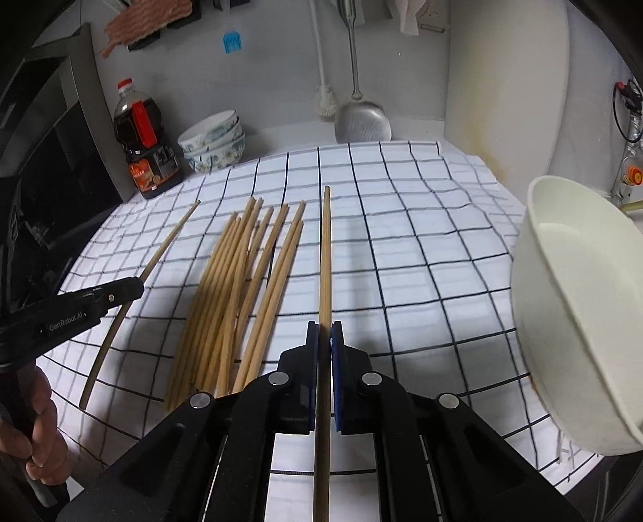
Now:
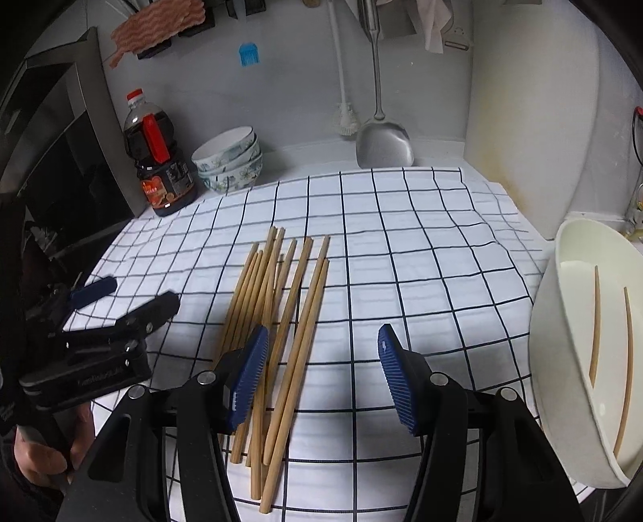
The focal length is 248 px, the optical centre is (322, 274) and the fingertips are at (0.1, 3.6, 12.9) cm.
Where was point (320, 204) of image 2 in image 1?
[298, 176]
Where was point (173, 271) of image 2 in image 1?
[157, 244]
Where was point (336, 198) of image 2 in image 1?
[314, 170]
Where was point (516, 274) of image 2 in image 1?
[494, 233]
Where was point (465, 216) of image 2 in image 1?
[442, 184]
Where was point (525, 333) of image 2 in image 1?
[506, 288]
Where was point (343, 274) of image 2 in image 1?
[316, 233]
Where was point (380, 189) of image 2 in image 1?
[357, 161]
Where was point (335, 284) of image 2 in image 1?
[308, 243]
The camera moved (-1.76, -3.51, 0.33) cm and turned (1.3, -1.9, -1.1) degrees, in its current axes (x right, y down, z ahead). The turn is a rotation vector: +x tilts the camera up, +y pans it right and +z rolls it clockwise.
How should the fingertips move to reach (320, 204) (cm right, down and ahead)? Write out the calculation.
In image 1: (298, 176)
Lens distortion: too large to triangulate
Depth ≈ 32.9 cm
Right of the camera ≈ -0.3 cm
Down from the camera ≈ -9.5 cm
From the fingertips = (right, down, depth) - fingertips = (-0.3, -9.5, 32.9) - (0.1, 3.6, 12.9) = (-0.4, -13.1, 20.0) cm
Would closing now pinch that exact spot? no
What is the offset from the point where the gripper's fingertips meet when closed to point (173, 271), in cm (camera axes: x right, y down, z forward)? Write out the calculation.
In image 1: (157, 244)
Lens distortion: too large to triangulate
Depth ≈ 28.7 cm
Right of the camera ≈ -19.9 cm
Down from the camera ≈ -0.4 cm
From the fingertips = (right, down, depth) - fingertips = (-19.9, -0.4, 28.7) - (0.1, 3.6, 12.9) = (-20.0, -4.0, 15.8) cm
Would closing now pinch that exact spot? no
